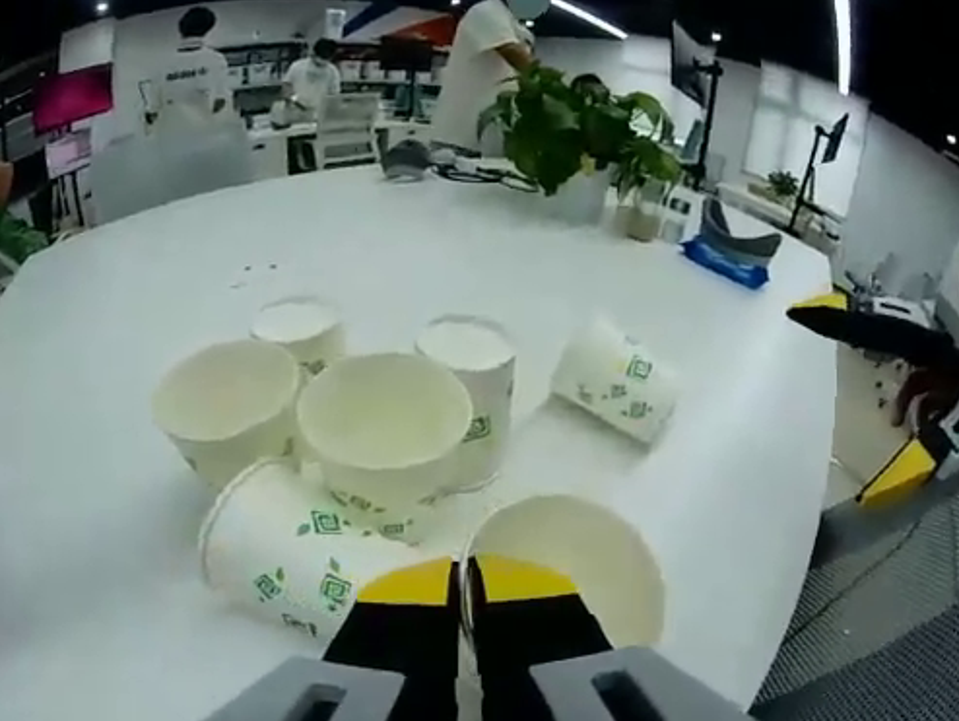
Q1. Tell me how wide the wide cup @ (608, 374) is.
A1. About 2.3 in, judging by the image.

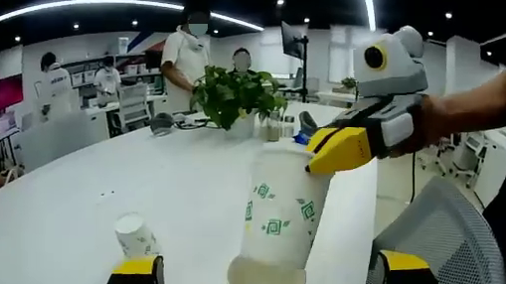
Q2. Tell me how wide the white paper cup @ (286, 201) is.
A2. About 2.2 in, judging by the image.

